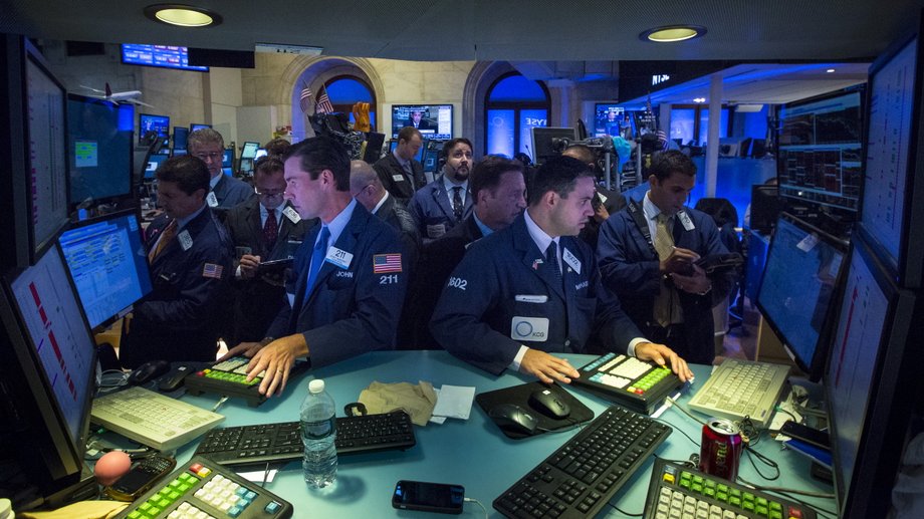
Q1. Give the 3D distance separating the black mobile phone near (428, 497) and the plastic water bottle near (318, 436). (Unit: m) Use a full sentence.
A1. The estimated distance from the plastic water bottle near (318, 436) to the black mobile phone near (428, 497) is 0.25 m.

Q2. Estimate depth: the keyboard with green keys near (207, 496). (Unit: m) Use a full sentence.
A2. The camera is separated from the keyboard with green keys near (207, 496) by 1.19 m.

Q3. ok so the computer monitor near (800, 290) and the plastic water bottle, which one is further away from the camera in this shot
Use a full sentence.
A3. As for the computer monitor near (800, 290) and the plastic water bottle, the farther away is the computer monitor.

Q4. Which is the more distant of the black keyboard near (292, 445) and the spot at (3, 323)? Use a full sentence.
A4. Between the black keyboard near (292, 445) and the spot at (3, 323), the object deeper in the scene is the black keyboard near (292, 445).

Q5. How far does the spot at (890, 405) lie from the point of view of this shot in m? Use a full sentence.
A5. Judging by eye, the spot at (890, 405) is 0.94 m from the camera.

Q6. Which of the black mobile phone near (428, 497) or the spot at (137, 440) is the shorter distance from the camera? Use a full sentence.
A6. Comparing how far the black mobile phone near (428, 497) and the spot at (137, 440) are from the camera, the nearer is the black mobile phone near (428, 497).

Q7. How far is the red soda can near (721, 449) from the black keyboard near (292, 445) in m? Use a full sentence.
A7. The distance of the red soda can near (721, 449) from the black keyboard near (292, 445) is about 0.80 m.

